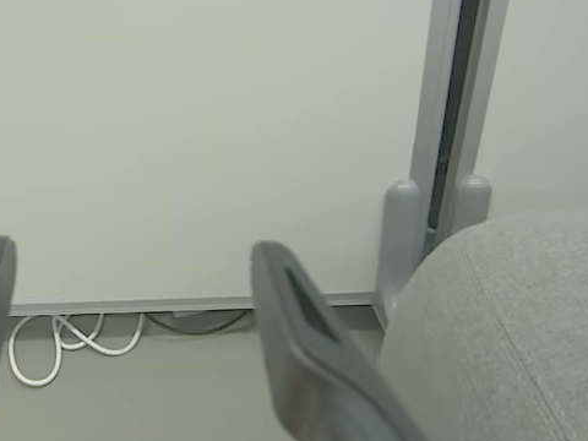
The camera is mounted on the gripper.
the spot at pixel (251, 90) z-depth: 68.2 centimeters
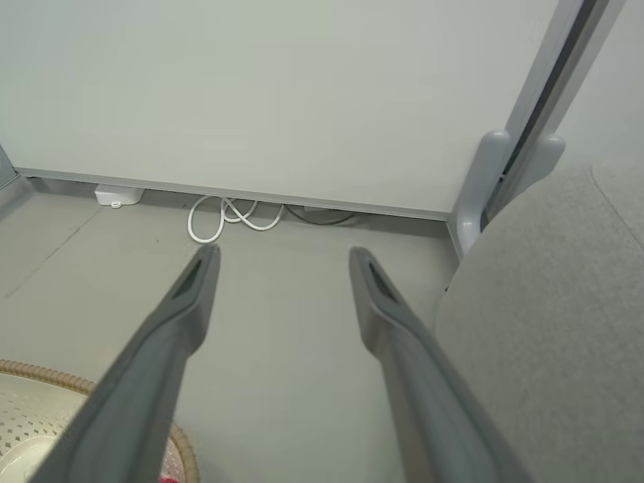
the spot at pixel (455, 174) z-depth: 57.7 centimeters
